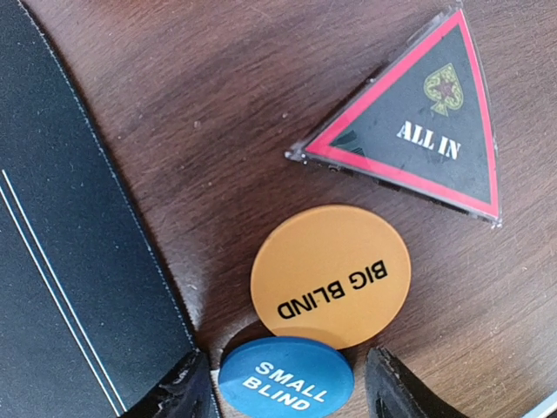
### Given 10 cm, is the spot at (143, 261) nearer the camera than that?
yep

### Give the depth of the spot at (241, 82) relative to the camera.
Somewhere near 7.4 cm.

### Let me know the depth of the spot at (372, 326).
Around 8.7 cm.

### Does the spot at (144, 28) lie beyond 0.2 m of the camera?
nope

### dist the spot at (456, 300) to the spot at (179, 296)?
My estimate is 9.5 cm.

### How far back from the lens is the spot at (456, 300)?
I'd say 8.9 cm.

